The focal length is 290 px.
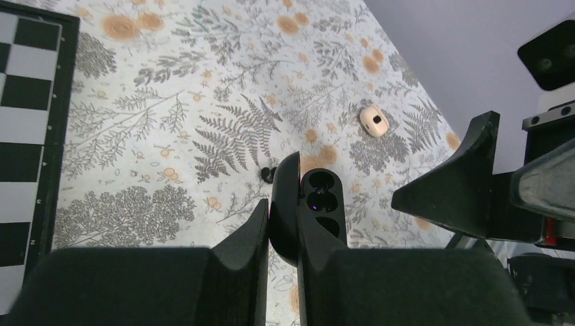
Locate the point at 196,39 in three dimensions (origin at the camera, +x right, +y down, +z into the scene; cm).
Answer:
(-13.2, -18.1, 41.3)

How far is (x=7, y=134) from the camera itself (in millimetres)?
264

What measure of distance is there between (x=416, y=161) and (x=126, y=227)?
0.47 m

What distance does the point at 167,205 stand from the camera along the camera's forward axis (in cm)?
32.4

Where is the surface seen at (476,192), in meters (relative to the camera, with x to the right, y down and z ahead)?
(0.137, 0.019, 0.212)

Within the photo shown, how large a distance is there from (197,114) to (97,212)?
0.16m

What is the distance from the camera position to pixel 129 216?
303 millimetres

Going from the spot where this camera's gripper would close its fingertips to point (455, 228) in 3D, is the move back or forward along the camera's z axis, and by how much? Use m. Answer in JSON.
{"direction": "forward", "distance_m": 0.056}

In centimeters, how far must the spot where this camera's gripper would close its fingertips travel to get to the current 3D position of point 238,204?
22.1

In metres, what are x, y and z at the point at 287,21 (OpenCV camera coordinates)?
(-0.003, -0.253, 0.509)

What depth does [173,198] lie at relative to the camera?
329mm

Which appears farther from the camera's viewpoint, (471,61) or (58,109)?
(471,61)

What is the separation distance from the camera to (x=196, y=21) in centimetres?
42.4

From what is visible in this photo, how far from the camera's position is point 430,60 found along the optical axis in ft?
2.13

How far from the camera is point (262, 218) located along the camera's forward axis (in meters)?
0.11

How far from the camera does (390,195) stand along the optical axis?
48.0 cm

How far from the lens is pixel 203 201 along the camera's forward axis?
34.3 centimetres

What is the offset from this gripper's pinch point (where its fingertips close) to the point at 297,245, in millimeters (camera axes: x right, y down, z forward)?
(5, 12, -38)

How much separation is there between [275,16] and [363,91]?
20.3cm

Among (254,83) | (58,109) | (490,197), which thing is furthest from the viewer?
(254,83)

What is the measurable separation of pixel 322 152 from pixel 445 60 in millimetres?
403

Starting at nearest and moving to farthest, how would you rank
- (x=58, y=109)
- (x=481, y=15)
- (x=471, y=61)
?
1. (x=58, y=109)
2. (x=481, y=15)
3. (x=471, y=61)

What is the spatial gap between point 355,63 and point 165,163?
0.40 metres

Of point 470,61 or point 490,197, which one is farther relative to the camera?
point 470,61

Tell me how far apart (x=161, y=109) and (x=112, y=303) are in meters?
0.36

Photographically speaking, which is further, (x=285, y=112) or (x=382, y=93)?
(x=382, y=93)

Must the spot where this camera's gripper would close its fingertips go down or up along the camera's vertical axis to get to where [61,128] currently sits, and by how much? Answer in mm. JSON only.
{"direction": "up", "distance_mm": 56}
